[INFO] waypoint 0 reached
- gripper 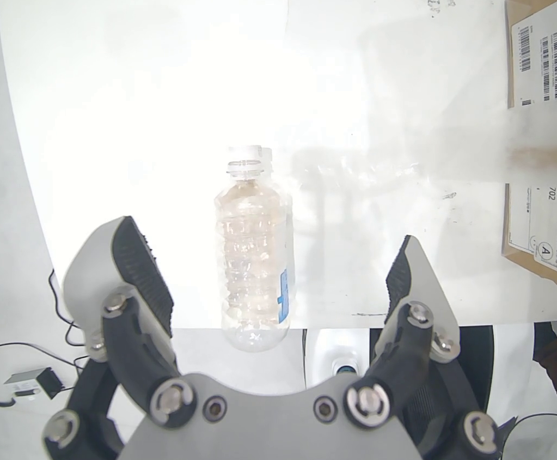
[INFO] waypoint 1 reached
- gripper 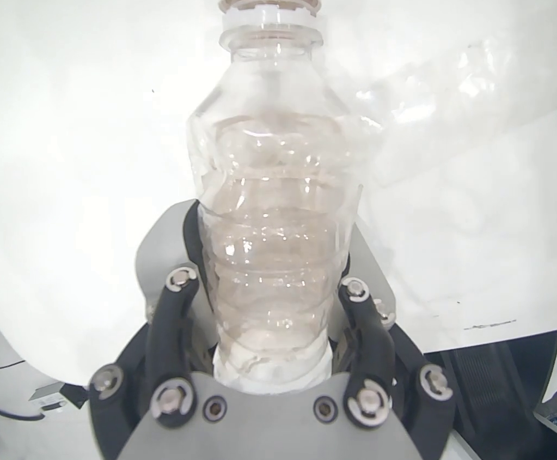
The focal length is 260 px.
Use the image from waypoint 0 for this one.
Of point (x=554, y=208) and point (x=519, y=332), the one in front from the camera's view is point (x=554, y=208).
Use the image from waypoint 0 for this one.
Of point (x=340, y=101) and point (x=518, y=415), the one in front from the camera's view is point (x=340, y=101).
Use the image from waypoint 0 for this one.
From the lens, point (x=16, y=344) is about 1054 mm away.
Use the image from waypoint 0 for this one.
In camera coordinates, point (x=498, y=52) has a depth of 214 mm.
